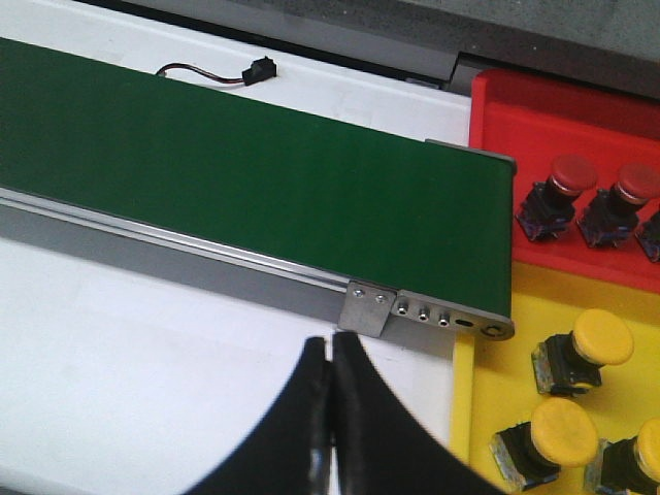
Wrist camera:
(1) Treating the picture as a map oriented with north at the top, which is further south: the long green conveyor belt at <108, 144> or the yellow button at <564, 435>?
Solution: The yellow button.
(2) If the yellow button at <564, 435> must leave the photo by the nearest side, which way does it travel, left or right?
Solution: Right.
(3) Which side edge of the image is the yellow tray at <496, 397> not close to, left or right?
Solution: Left.
